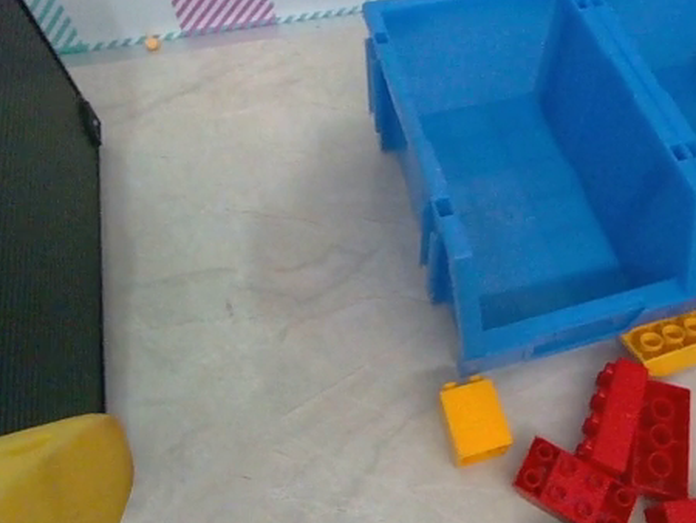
Please state how far the black case at (11, 186) has to travel left/right, up/down and forward/back, in directions relative to the camera, to get to the yellow brick at (475, 421). [cm]
23.1 right, then 13.0 down, then 4.8 forward
Which sideways direction is away from the blue bin at (560, 325) for the gripper, left or right?
left
Against the blue bin at (560, 325), is the yellow brick at (475, 421) down or up in the picture?
down
